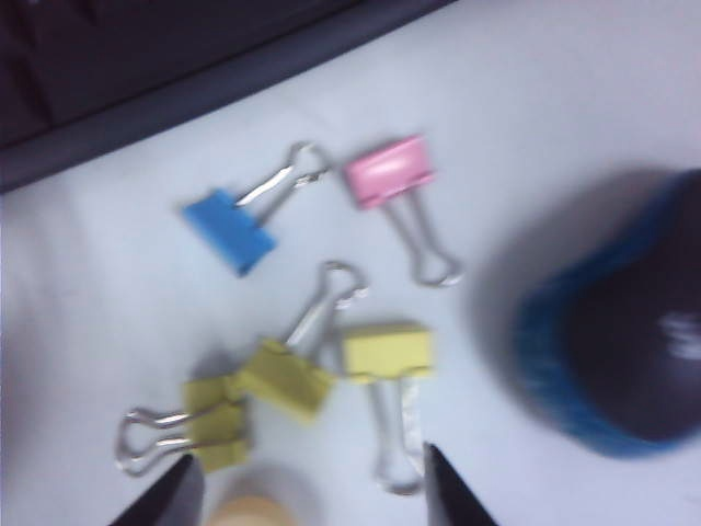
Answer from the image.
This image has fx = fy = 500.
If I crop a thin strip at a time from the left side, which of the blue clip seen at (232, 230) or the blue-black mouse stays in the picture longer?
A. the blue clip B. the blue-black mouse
B.

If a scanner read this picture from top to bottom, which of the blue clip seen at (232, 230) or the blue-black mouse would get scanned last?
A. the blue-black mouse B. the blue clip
A.

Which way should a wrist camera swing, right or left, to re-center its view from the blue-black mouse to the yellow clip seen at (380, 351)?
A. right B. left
B.

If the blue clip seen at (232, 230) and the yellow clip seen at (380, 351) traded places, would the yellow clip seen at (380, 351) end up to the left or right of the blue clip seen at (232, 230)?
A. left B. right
A.

